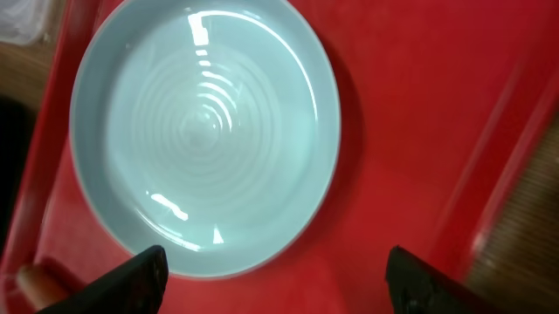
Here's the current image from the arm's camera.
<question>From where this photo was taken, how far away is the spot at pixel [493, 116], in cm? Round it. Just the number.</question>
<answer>15</answer>
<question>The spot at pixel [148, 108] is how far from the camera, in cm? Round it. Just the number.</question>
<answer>20</answer>
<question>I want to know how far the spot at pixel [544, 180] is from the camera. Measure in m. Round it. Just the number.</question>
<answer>0.15</answer>
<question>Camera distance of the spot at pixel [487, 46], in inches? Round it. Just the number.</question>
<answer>6</answer>
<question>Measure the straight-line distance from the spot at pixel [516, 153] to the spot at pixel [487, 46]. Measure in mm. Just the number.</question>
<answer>59</answer>
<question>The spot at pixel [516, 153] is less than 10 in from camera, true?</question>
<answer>yes</answer>
